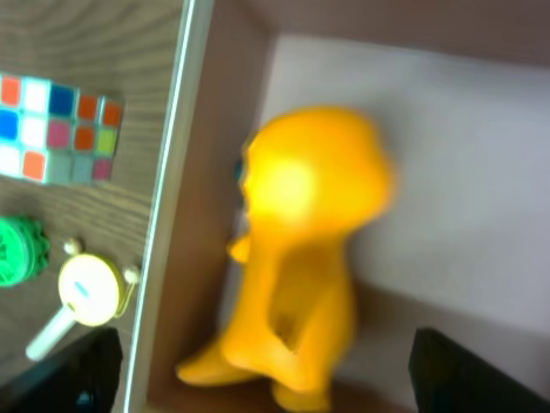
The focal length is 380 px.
(1) wrist camera vertical offset from the tool axis to the colourful cube
1) down: 3 centimeters
2) up: 3 centimeters
Solution: 2
(2) The distance from the gripper fingertips to the orange dinosaur toy at [318, 185] is what?
1) 4 centimeters
2) 8 centimeters
Solution: 2
(3) I'm aiming for the colourful cube: left or right from here?
1) right
2) left
Solution: 2
(4) Sideways adjustment for the green round toy at [8, 244]?
1) left: 18 centimeters
2) right: 18 centimeters
Solution: 1
(5) In gripper-forward terms, how far away is the green round toy at [8, 244] from the tips?
1) 46 centimeters
2) 10 centimeters
3) 16 centimeters
4) 27 centimeters
Solution: 3
